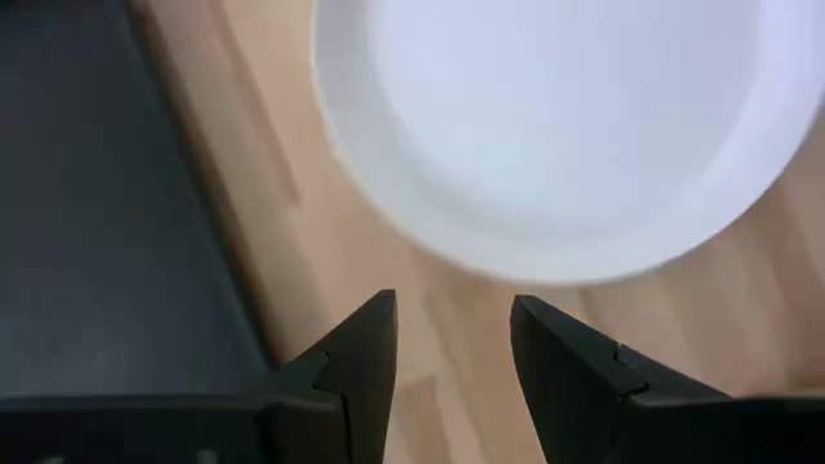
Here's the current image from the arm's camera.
- After going 0.4 m forward, am I still short of the round white plate at (565, 130)? (Y/N)
- N
- Is the round white plate at (565, 130) leftward or rightward of the gripper? Tell me briefly.
- Pretty sure it's right.
- vertical gripper-frame offset to the round white plate at (565, 130)? A rough figure will do. Tell me briefly.
- About 0.03 m up.
